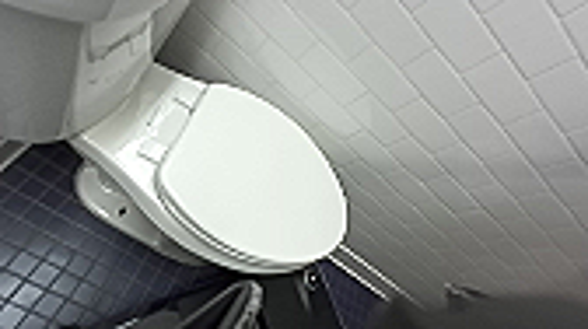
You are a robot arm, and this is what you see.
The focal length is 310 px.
What's the actual width across the white lid?
=> 41.3 centimeters
Camera distance of the white lid?
=> 63.9 centimeters
